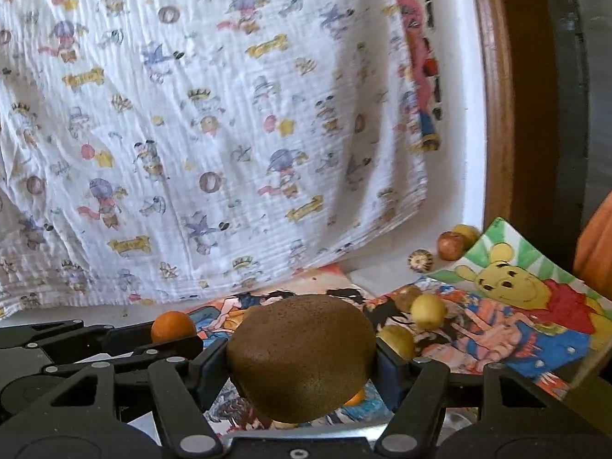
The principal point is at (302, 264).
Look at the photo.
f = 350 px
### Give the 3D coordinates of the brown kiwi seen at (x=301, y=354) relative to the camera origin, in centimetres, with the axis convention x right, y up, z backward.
[0.1, -3.0, -11.2]

